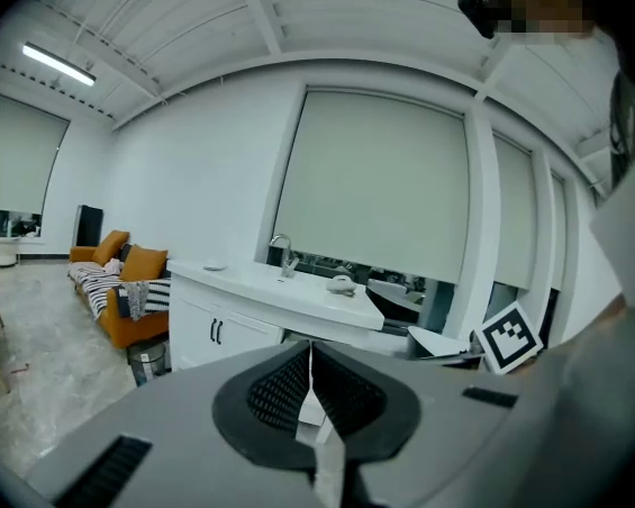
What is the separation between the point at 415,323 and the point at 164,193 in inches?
120.13

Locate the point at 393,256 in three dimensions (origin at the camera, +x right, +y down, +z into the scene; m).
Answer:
(0.585, 0.020, 1.245)

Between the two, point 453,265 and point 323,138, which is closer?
point 453,265

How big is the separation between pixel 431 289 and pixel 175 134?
131.60 inches

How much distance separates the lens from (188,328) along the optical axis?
27.86 inches

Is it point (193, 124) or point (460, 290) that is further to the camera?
point (193, 124)

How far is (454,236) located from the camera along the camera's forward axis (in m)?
1.18

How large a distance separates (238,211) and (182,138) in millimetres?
1329

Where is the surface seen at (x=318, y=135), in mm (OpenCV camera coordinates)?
(20, -1052, 1335)

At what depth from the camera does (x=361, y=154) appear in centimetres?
128.6

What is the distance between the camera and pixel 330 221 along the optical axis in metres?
1.31

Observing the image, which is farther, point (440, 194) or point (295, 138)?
point (295, 138)

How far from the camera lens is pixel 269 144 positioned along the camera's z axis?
120.1 cm

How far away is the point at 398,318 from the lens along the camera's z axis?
1.76 m

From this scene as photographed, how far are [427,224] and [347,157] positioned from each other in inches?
32.85

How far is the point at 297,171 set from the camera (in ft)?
4.43

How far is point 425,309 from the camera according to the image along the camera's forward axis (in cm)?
156.5

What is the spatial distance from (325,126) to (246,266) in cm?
138.0

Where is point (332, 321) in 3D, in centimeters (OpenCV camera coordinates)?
(5.8, 26.3, 62.7)

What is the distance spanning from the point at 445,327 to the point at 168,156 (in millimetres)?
3283

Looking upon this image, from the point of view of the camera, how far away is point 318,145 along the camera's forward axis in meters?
1.33
